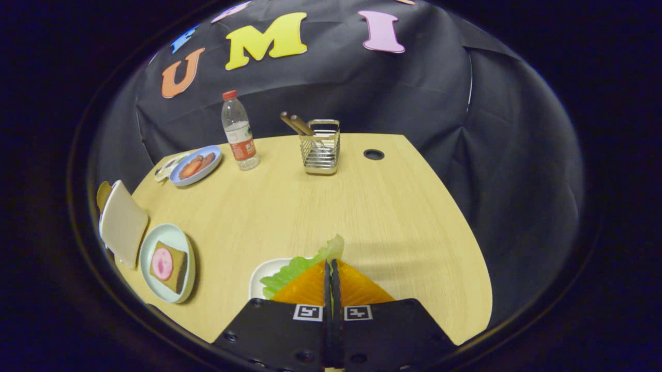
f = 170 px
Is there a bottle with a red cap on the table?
Yes, there is.
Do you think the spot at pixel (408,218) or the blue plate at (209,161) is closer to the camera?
the spot at pixel (408,218)
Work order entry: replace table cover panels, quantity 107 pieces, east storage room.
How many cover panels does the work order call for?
107 pieces
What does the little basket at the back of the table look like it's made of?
It seems to be made of shiny metal wire.
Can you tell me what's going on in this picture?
A gripper with orange fingers reaches toward a green leaf on a light wood-look table set with plates of food, a bottle and a basket, with colourful letters on a dark backdrop behind.
